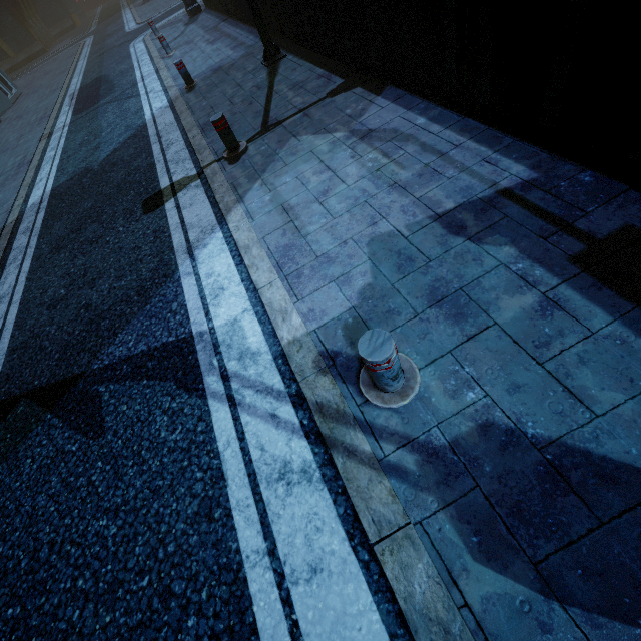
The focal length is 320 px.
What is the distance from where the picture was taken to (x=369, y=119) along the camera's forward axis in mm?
4723

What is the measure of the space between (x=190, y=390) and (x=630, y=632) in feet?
10.5

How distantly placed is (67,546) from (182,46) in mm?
15536

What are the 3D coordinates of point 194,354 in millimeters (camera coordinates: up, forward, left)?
(-347, 3318, 1301)

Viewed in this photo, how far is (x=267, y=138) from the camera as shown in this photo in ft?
17.9

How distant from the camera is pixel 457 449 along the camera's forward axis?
2100mm

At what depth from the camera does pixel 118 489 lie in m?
2.75

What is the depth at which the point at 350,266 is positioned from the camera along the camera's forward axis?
3.27 meters

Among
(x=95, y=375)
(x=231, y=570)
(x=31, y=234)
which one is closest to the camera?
(x=231, y=570)

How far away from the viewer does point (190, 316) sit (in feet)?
12.0

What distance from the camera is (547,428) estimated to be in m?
2.00

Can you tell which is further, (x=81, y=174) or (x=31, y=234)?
(x=81, y=174)

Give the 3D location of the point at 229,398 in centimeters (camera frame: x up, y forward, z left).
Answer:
(-70, 289, 82)

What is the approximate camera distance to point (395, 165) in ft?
12.9

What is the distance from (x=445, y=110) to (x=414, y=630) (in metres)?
5.20

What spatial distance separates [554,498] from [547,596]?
0.47 metres

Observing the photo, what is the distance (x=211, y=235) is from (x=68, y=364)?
2373 mm

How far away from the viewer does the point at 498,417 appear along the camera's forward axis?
6.97 feet

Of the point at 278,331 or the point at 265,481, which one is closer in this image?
the point at 265,481

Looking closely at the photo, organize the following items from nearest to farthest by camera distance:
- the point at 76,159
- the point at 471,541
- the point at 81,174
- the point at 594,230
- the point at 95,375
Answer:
the point at 471,541
the point at 594,230
the point at 95,375
the point at 81,174
the point at 76,159

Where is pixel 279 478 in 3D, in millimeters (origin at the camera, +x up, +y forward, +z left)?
(-1164, 2365, 299)

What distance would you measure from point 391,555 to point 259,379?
164cm

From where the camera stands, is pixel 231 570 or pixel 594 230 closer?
pixel 231 570
